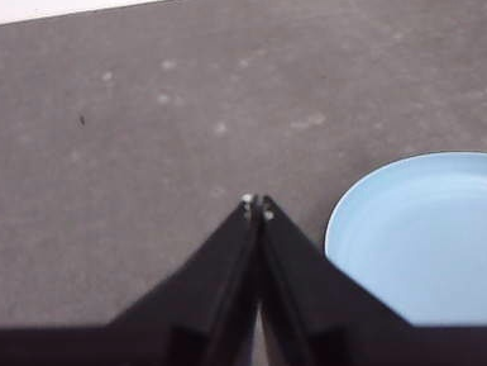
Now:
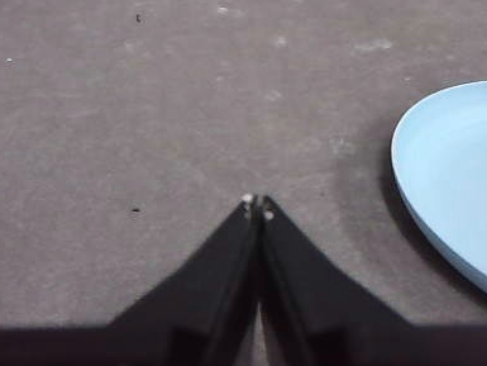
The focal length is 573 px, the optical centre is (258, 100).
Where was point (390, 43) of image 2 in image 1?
[322, 117]
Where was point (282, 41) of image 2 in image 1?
[222, 127]
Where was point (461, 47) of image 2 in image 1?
[387, 112]
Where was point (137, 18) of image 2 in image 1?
[81, 120]
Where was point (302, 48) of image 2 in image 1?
[242, 134]
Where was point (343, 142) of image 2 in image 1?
hidden
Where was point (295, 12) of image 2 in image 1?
[232, 92]
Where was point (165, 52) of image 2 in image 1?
[111, 156]
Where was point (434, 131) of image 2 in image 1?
[364, 216]
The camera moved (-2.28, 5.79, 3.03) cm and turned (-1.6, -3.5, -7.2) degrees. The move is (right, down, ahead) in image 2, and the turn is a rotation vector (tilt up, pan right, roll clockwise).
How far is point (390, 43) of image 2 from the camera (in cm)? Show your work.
Same point in image 1: (322, 117)
Lens distortion: small
Corrected for the turn = (322, 117) rotated by (1.6, 3.5, 7.2) degrees = (356, 111)
Disparity in y = 111 − 43 = 68 px
Pixels from centre = 111 − 100 = 11 px
Depth = (focal length × move down − pixels from centre × move ahead) ÷ disparity = (573 × 5.79 − 11 × 3.03) ÷ 68 = (3317.67 − 33.33) ÷ 68 = 3284.34 ÷ 68 = 48.3 cm
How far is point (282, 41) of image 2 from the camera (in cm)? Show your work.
Same point in image 1: (222, 127)
Lens distortion: small
Corrected for the turn = (222, 127) rotated by (1.6, 3.5, 7.2) degrees = (255, 108)
Disparity in y = 108 − 41 = 67 px
Pixels from centre = 108 − 100 = 8 px
Depth = (focal length × move down − pixels from centre × move ahead) ÷ disparity = (573 × 5.79 − 8 × 3.03) ÷ 67 = (3317.67 − 24.24) ÷ 67 = 3293.43 ÷ 67 = 49.2 cm
